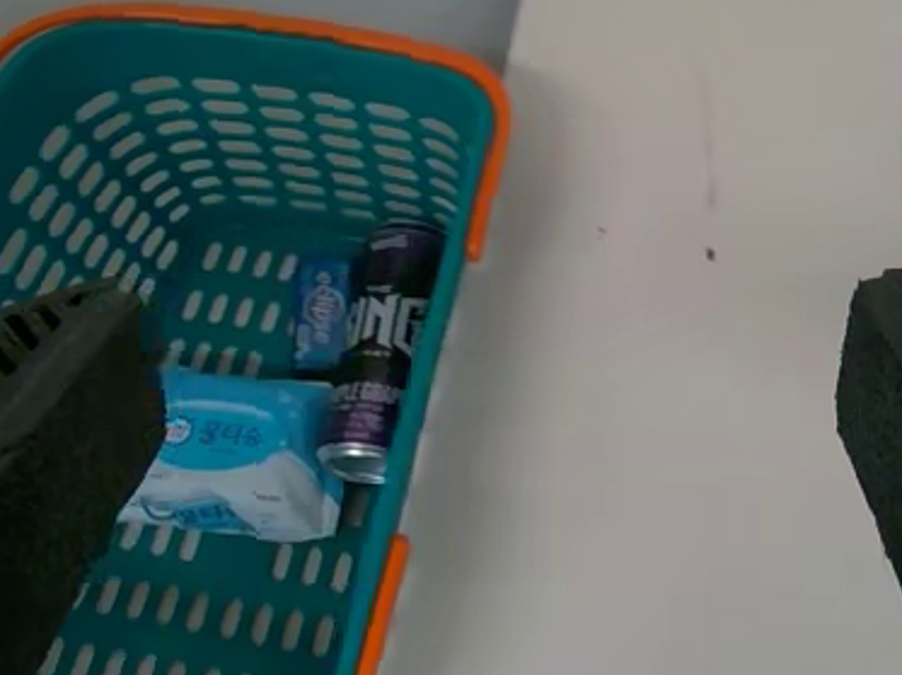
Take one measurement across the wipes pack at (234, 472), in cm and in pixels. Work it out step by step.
Real span: about 8.6 cm
Endpoints: (227, 530), (248, 379)
Span in the image = sqrt((248 - 227)^2 + (530 - 379)^2) = 152 px
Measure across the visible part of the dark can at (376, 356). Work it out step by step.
Real span: about 15.8 cm
Endpoints: (346, 478), (410, 222)
Span in the image = sqrt((410 - 346)^2 + (478 - 222)^2) = 264 px
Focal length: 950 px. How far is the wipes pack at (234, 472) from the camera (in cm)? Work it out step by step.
Distance = focal length * real span / span in the image = 950 * 8.6 / 152 = 53.8 cm
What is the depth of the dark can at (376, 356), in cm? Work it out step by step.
Distance = focal length * real span / span in the image = 950 * 15.8 / 264 = 56.9 cm
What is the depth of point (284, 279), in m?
0.635
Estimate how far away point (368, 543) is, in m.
0.359
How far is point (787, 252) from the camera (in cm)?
49.7
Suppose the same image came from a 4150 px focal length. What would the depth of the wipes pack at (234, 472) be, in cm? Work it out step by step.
Distance = focal length * real span / span in the image = 4150 * 8.6 / 152 = 234.8 cm
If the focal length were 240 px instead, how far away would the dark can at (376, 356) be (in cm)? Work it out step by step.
Distance = focal length * real span / span in the image = 240 * 15.8 / 264 = 14.4 cm
